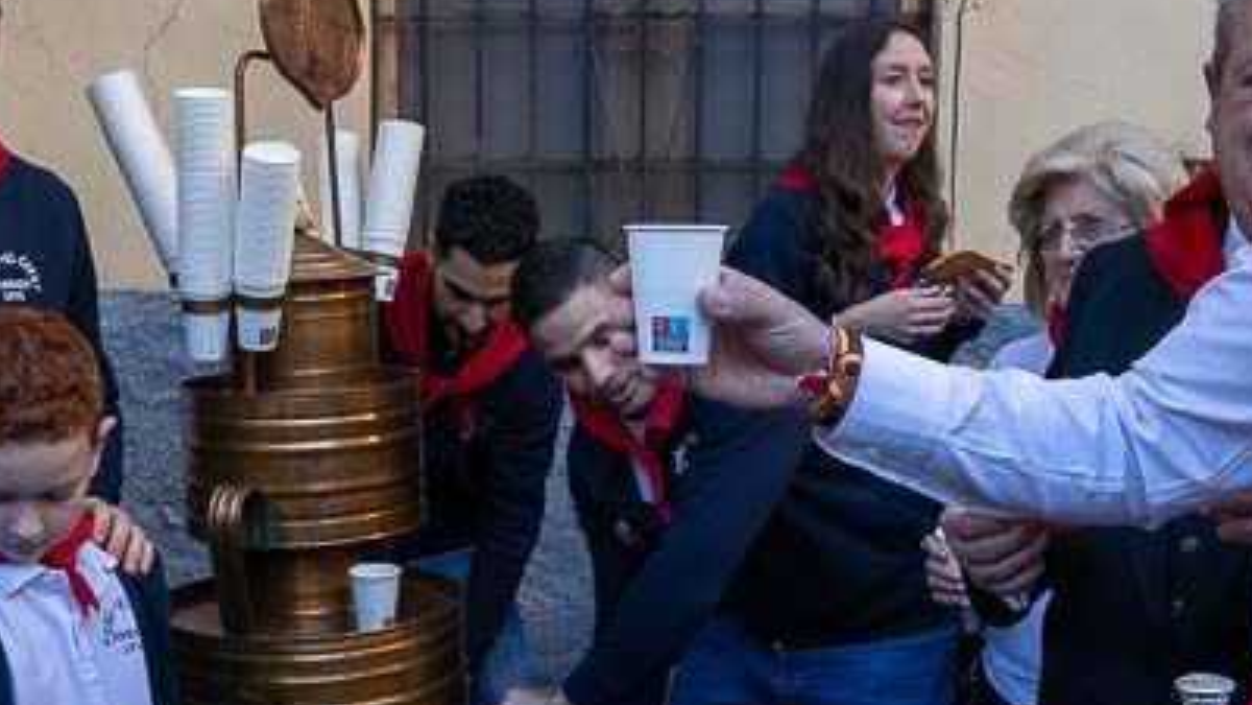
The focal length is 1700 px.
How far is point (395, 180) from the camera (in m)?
3.52
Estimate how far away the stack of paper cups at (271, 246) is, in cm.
290.8
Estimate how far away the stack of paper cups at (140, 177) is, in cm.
308.8
